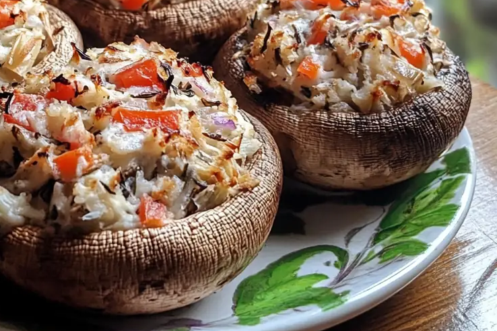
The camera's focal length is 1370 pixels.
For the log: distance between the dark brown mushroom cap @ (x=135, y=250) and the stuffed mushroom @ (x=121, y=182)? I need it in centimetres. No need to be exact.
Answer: 2 centimetres
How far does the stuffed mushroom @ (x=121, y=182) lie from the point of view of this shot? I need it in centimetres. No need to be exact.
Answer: 40 centimetres
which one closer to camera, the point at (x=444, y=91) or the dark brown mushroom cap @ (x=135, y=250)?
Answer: The dark brown mushroom cap @ (x=135, y=250)
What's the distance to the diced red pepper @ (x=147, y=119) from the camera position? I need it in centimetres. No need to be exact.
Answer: 42 centimetres
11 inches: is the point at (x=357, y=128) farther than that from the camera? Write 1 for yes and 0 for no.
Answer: 1
